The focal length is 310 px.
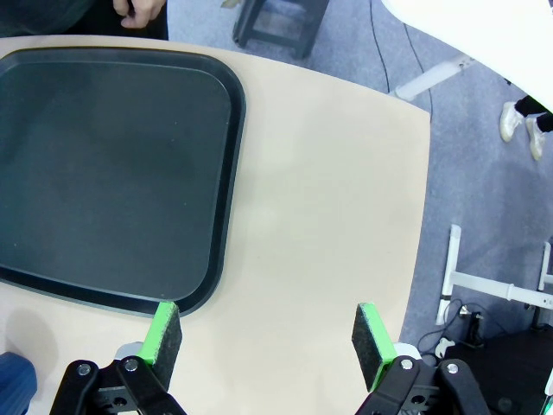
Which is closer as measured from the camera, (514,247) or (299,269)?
(299,269)

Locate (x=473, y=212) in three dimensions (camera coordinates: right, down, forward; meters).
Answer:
(1.006, -0.015, 1.393)

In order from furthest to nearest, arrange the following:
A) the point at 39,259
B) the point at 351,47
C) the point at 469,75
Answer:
the point at 469,75
the point at 351,47
the point at 39,259

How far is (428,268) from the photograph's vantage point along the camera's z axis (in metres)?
1.330

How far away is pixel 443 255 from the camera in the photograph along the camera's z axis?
4.424 ft

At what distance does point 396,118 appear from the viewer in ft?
1.165

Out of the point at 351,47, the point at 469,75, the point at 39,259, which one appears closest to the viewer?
the point at 39,259

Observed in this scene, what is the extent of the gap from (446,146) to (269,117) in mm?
1353

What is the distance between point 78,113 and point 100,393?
30.2cm

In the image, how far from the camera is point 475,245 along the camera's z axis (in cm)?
139.6

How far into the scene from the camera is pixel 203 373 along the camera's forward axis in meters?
0.306

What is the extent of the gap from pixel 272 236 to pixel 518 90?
220.7 cm

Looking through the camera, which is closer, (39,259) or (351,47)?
(39,259)

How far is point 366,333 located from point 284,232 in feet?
0.716

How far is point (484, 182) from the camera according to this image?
55.73 inches

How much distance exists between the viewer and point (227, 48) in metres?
1.141

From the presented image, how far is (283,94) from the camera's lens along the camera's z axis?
0.326m

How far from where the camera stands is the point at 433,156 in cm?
134.0

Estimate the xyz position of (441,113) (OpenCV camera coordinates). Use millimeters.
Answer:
(816, -505, 1357)

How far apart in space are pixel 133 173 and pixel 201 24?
1.137 m

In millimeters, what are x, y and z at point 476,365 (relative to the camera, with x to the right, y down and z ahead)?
(899, 677, 1093)

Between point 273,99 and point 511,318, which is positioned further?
point 511,318

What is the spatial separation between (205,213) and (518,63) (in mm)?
627
